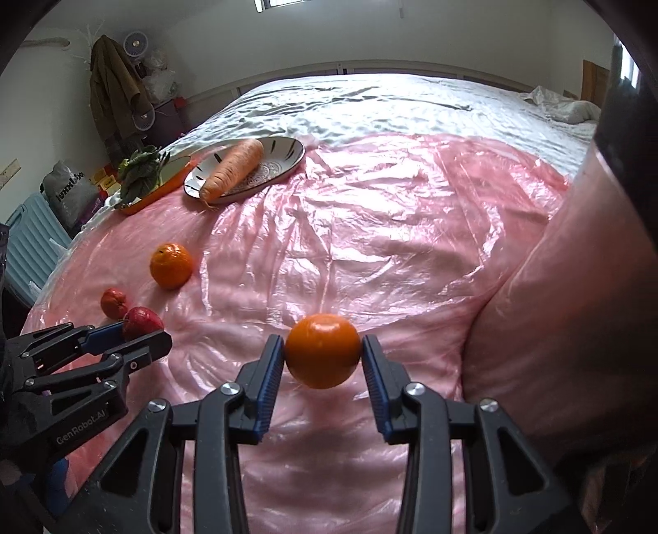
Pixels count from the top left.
Operator: Of the spot at (439,139) and the spot at (260,446), which lies nearer to the camera?
Robot: the spot at (260,446)
Operator: Of the spot at (430,122) and the spot at (494,333), which lies nearer to the camera?
Robot: the spot at (494,333)
Operator: Of the spot at (302,454) and the spot at (431,74), which lies nearer to the camera?
Robot: the spot at (302,454)
Operator: Need depth of the spot at (510,334) from the camera. (Unit: mm)
Robot: 105 mm
